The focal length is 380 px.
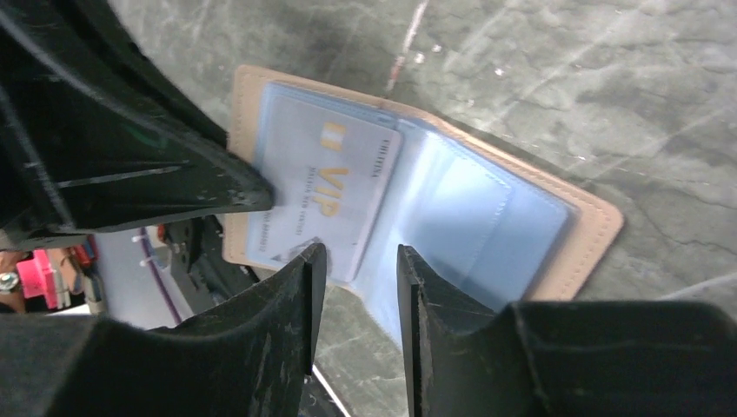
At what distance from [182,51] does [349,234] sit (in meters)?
0.24

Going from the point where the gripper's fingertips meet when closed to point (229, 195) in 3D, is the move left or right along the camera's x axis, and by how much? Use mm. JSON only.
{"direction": "left", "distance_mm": 58}

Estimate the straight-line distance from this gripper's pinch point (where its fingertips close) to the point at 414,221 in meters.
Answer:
0.03

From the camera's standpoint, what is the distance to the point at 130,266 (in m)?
0.53

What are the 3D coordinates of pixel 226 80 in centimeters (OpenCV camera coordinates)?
(-10.6, -8.9, 26.6)

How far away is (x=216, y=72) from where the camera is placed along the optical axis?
27.3 cm

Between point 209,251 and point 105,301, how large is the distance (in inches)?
20.93

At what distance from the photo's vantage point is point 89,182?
0.491ft

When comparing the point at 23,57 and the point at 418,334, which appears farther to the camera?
the point at 23,57

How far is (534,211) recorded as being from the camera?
0.421ft

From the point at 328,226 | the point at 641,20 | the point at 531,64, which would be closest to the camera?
the point at 641,20

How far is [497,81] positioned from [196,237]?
0.29m

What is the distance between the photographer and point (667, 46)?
101 mm

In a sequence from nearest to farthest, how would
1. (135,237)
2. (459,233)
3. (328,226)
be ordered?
(459,233) < (328,226) < (135,237)

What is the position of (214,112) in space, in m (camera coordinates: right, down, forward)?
(-0.123, -0.072, 0.287)

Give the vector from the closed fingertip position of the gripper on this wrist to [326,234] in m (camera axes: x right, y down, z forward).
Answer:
(-0.018, -0.005, 0.034)

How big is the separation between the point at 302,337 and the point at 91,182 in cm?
11.5

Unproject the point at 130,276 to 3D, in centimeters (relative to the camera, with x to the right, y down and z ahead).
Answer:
(-35.6, 10.2, 54.4)

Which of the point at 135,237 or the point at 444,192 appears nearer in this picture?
the point at 444,192

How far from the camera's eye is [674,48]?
0.329ft

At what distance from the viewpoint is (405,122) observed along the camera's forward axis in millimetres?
154

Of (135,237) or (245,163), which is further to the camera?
(135,237)

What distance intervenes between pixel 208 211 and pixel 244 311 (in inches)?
3.91

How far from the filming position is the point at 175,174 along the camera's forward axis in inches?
6.16

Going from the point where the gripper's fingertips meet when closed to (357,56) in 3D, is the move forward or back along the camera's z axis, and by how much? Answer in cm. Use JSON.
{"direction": "forward", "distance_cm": 2.9}

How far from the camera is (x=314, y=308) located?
0.392 feet

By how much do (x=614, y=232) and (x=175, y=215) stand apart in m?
0.17
